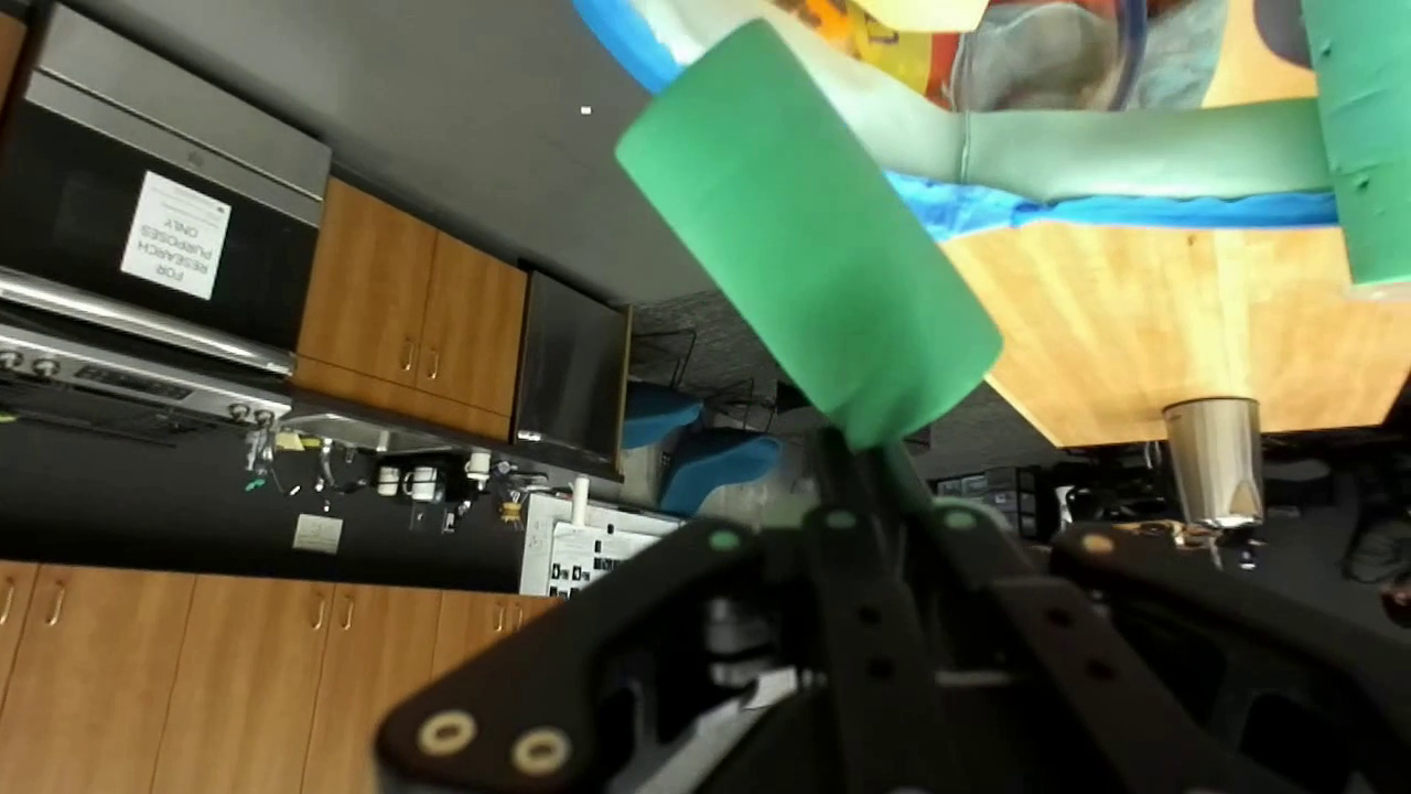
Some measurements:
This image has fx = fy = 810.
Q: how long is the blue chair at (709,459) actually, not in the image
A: I'd guess 17.6 in.
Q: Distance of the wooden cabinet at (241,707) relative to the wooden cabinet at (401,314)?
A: 42.7 in or so.
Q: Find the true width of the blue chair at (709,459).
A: The blue chair at (709,459): about 9.2 in.
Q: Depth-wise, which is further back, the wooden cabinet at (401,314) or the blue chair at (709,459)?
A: That's the blue chair.
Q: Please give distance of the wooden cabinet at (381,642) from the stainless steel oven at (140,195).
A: 51.7 in
